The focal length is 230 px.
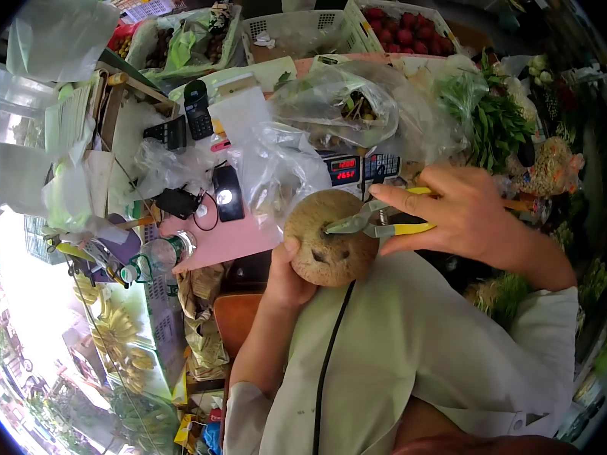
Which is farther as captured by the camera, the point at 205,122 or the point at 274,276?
the point at 205,122

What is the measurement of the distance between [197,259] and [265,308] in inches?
17.44

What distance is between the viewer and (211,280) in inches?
44.06

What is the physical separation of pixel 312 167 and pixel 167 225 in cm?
53.3

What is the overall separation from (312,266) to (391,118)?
0.790 feet

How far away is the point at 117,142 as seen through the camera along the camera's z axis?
0.49 m

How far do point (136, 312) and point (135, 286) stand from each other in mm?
163

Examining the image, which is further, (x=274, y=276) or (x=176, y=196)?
(x=176, y=196)

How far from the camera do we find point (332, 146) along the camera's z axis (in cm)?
52.8

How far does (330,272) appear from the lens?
0.27 metres

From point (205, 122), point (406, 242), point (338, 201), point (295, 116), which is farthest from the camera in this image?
point (205, 122)

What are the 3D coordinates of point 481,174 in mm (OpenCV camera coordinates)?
(177, -52, 178)

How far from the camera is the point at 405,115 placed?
358mm

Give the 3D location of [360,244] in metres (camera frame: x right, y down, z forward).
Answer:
(0.065, 0.020, 0.262)

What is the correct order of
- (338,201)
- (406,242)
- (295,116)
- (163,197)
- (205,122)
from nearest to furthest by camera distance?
1. (406,242)
2. (338,201)
3. (295,116)
4. (163,197)
5. (205,122)

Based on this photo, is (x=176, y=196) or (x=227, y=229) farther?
(x=227, y=229)

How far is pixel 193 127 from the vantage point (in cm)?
60.7

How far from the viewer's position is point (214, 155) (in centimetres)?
64.1

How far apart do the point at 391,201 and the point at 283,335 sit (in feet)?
0.86

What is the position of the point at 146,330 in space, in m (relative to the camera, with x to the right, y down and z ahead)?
(-0.833, 0.550, 0.946)

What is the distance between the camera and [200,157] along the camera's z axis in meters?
0.62

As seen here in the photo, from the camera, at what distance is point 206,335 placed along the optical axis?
108.8cm

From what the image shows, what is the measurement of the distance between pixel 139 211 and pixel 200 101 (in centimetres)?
38.6
